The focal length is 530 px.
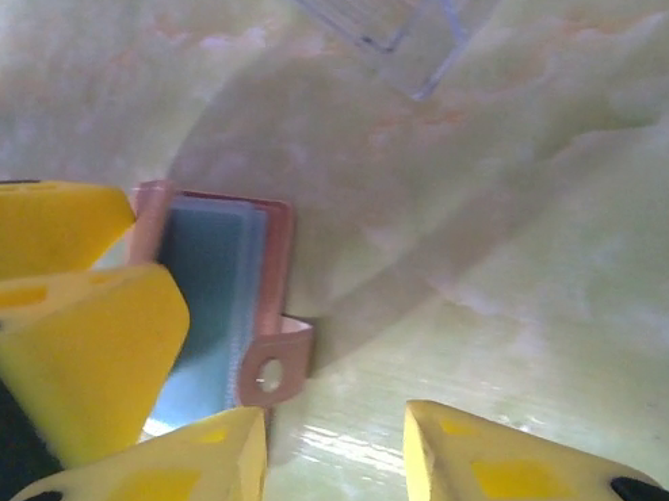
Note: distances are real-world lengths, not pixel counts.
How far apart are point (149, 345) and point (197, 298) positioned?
107 mm

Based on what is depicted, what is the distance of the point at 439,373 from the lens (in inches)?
6.40

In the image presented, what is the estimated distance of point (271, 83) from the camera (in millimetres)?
198

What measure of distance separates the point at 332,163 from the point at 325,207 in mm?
16

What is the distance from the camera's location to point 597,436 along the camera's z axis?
0.460ft

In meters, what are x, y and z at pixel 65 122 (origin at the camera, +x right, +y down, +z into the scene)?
(-0.142, -0.067, 0.270)

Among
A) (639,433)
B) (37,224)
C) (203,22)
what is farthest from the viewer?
(203,22)

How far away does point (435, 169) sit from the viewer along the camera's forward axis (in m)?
0.164

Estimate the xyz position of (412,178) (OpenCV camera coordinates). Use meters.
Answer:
(0.025, -0.023, 0.168)

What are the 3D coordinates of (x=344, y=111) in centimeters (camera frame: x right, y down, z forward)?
(0.3, -4.8, 18.1)

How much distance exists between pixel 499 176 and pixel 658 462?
0.083 metres

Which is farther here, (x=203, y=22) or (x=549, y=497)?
(x=203, y=22)

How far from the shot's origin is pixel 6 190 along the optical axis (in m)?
0.175

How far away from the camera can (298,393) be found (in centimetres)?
18.8

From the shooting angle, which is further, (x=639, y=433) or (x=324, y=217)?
(x=324, y=217)

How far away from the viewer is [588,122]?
14.1 cm

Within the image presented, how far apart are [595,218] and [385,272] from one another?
6.4 centimetres

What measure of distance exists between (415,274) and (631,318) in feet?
0.197

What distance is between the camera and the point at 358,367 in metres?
0.177

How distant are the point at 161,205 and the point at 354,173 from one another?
0.083 m

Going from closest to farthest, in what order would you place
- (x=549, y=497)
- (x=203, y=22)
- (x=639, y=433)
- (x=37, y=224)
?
(x=549, y=497) < (x=639, y=433) < (x=37, y=224) < (x=203, y=22)

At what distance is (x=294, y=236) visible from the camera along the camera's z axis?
0.192 metres
